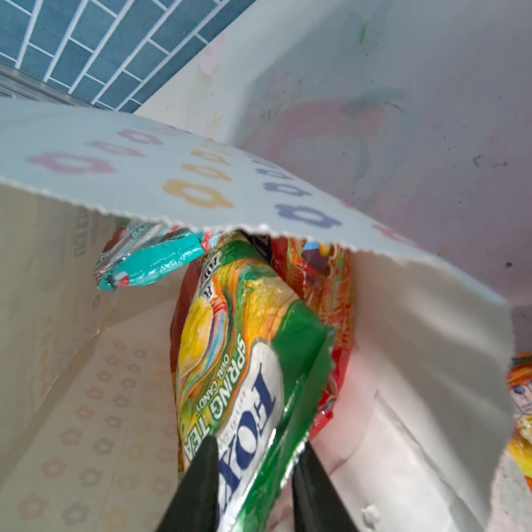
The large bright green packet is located 0.04m from the end effector's fingertips.
